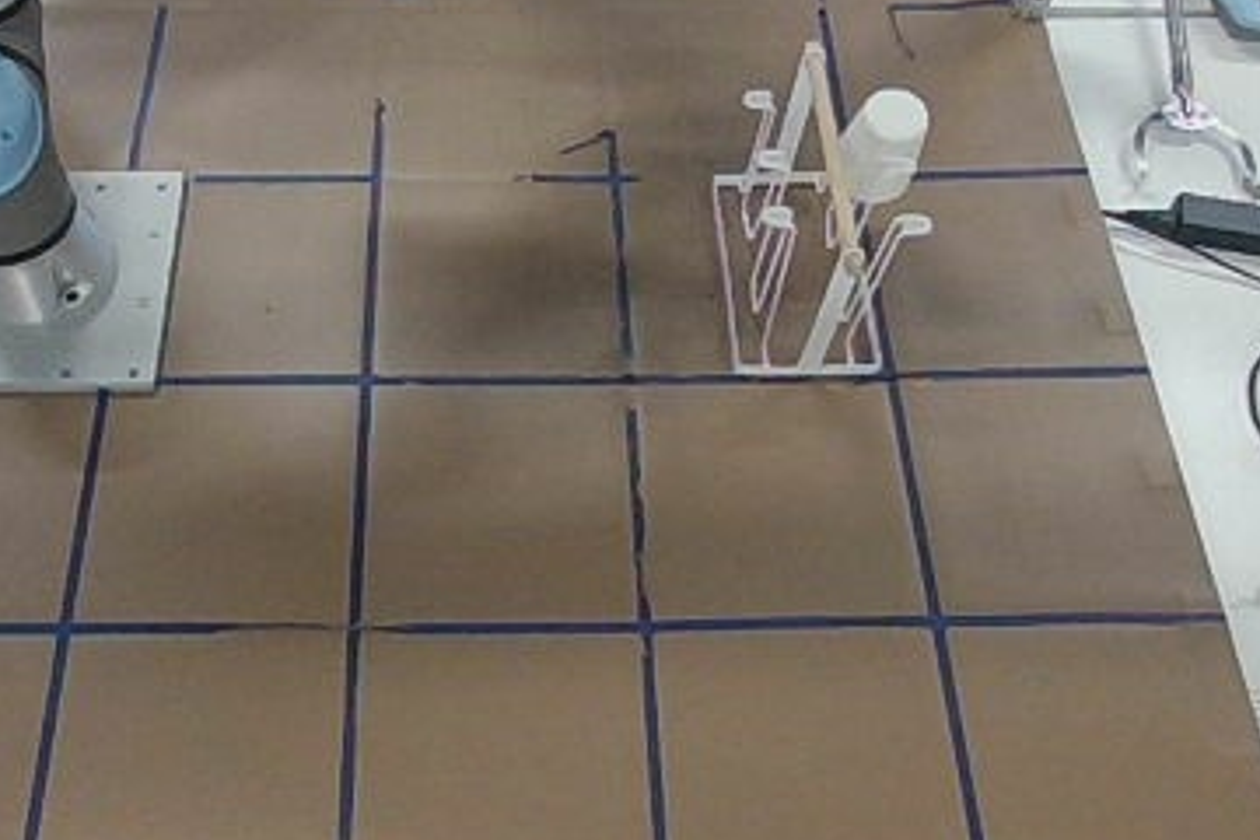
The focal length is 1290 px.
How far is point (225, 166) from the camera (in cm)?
130.7
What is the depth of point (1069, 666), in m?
1.03
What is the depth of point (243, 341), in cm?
120.7
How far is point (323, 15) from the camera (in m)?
1.42
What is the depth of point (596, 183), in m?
1.30
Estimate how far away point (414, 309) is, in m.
1.22
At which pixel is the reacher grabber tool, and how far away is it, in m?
(1184, 117), 1.412 m
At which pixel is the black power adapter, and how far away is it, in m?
(1244, 225), 1.339 m
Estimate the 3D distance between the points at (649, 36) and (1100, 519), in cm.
67.9
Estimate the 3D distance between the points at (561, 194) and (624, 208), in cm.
6.5
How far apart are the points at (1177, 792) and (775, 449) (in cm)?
40.9
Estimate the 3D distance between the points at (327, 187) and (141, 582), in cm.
44.9
